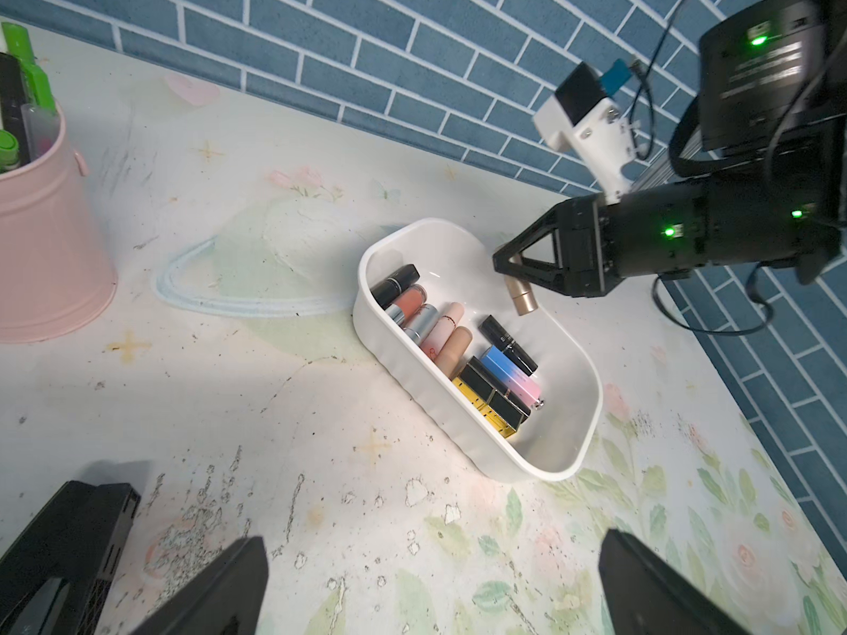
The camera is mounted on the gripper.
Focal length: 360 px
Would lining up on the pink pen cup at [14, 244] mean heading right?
no
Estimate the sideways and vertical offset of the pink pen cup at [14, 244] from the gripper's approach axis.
left by 21.0 cm and up by 4.6 cm
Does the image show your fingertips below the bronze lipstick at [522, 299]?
yes
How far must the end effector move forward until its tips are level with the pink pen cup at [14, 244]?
about 11.9 cm
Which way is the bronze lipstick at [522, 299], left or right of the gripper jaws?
right
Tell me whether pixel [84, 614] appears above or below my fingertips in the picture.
below
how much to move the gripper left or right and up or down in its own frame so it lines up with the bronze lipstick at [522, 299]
right by 8.1 cm and down by 3.0 cm
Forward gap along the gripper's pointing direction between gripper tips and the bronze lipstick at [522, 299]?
about 23.9 cm
